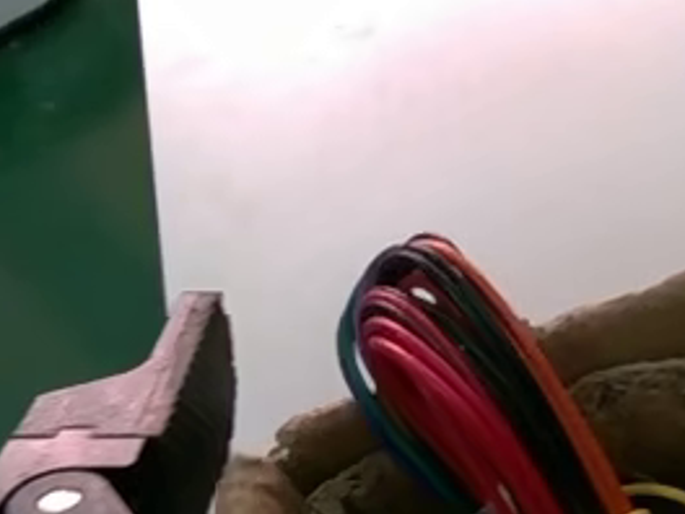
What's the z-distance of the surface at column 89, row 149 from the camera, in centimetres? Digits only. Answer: 214.0
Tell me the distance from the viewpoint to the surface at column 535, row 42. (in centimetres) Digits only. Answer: 67.1
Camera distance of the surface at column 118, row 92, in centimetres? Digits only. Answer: 222.8
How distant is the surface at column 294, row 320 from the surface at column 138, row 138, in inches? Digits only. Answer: 62.0
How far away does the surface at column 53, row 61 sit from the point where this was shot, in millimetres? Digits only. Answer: 2391
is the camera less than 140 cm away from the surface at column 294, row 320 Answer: yes
